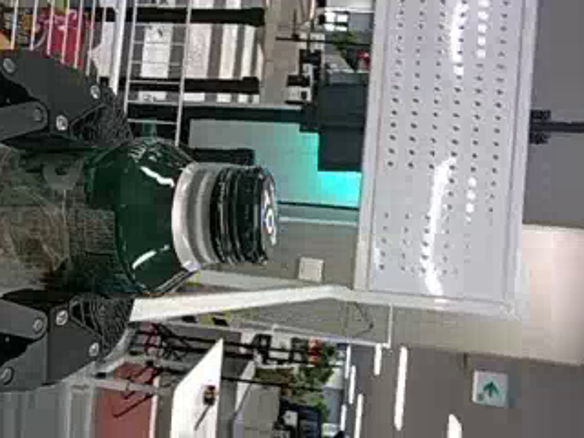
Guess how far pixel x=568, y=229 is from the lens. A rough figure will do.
Approx. 2083 mm.
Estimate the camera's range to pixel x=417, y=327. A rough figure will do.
Approx. 2122 mm.
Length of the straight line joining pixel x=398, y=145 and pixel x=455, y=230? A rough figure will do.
Approx. 124 mm.
